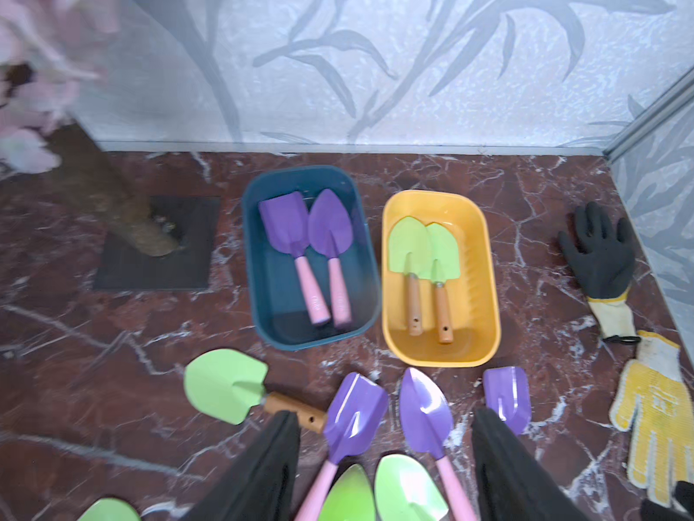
Are my finger tips less than 80cm off from the yellow plastic tub at pixel (473, 289)? (Y/N)
Answer: Y.
